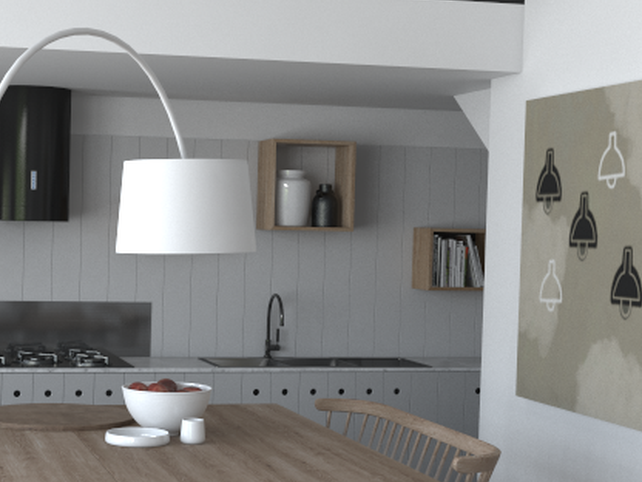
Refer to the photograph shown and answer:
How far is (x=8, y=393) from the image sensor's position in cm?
656

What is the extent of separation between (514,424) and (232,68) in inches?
76.4

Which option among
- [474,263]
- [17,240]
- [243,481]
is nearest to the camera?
[243,481]

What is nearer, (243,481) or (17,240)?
(243,481)

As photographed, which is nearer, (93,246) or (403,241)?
(93,246)

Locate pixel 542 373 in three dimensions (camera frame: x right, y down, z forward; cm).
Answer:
(88, 53, 554)

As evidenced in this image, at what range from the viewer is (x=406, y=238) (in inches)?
307

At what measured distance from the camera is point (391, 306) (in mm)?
7790

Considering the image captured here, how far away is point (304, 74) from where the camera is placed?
6107mm

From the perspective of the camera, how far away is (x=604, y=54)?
527cm

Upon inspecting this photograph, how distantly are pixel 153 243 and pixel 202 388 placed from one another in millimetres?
824

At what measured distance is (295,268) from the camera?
7606 mm

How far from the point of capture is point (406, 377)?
7213 millimetres

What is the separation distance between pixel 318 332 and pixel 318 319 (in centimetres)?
8

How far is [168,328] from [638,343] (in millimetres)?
3167

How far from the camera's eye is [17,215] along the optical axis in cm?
672

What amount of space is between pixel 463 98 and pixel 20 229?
2.39m

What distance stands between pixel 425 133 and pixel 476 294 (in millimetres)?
969

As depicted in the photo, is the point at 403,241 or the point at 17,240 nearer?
the point at 17,240

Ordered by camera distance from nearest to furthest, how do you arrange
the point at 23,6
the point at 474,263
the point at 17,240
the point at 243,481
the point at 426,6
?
the point at 243,481, the point at 23,6, the point at 426,6, the point at 17,240, the point at 474,263

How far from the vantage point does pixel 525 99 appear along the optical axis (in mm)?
5878

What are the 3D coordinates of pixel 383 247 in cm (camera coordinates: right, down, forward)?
(34, 4, 777)

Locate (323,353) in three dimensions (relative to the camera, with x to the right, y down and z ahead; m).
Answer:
(0.01, 0.63, 7.67)
